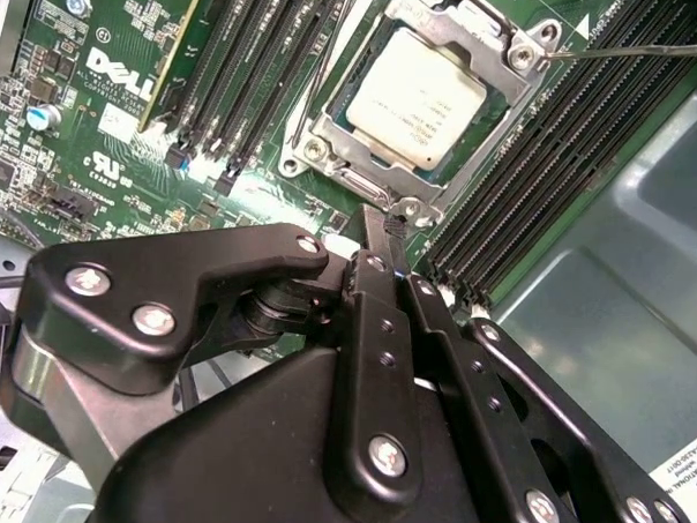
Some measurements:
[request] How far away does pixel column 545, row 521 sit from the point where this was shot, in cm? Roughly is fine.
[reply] approximately 7 centimetres
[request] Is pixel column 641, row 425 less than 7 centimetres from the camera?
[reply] no
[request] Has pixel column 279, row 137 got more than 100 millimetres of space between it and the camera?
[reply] yes
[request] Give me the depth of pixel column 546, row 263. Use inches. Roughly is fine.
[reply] approximately 8 inches
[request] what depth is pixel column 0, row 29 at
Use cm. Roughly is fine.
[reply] approximately 15 centimetres
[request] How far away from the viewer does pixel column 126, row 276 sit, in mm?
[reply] approximately 74 millimetres
